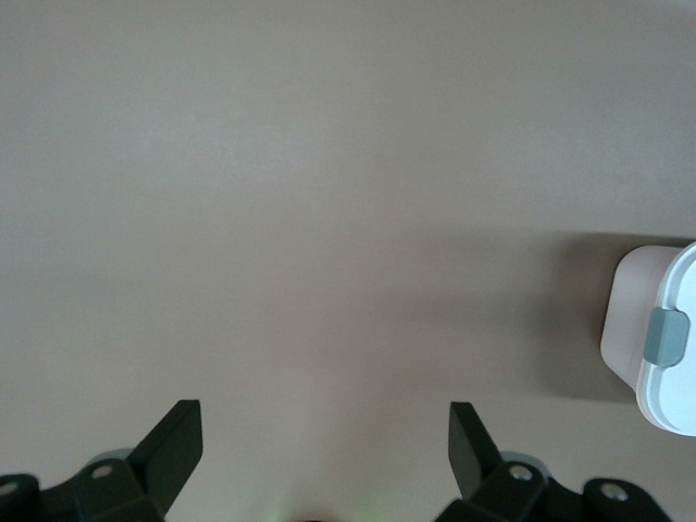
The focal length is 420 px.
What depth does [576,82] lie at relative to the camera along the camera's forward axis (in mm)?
571

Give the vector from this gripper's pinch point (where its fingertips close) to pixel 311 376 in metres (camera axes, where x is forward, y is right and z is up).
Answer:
(0.497, -0.052, -0.112)

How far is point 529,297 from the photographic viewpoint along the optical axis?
63.0cm

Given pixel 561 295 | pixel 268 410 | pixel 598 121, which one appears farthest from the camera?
pixel 268 410

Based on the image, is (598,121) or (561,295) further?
(561,295)

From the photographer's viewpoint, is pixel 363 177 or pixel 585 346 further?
pixel 585 346

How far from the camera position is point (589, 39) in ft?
1.838

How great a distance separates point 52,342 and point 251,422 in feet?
1.110

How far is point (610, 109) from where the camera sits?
0.577m

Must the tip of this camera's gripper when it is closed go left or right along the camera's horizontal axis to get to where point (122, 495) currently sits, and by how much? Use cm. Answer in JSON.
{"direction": "left", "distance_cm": 4.2}

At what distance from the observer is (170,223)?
2.033 feet

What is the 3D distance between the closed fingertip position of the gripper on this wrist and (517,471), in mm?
80

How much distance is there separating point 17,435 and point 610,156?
1.019 meters

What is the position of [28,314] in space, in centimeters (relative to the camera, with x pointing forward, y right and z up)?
(65.1, -50.3, -7.7)

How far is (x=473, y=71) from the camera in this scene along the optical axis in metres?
0.571

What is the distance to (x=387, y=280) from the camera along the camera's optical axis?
629 mm

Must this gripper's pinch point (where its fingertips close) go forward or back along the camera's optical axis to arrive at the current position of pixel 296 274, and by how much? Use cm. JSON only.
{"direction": "forward", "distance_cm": 46.6}

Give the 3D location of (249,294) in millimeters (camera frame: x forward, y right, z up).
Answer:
(638, -154, -43)

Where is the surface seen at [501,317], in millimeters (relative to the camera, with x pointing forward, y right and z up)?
(636, 228, -78)

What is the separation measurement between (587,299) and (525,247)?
12.7cm

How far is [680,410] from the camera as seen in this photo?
48.9 centimetres

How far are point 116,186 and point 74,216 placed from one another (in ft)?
0.269

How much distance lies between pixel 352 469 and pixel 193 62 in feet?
2.179

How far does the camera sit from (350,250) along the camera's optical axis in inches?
24.49

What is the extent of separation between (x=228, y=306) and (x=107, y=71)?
371 millimetres

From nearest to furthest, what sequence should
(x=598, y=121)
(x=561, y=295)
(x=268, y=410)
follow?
(x=598, y=121)
(x=561, y=295)
(x=268, y=410)
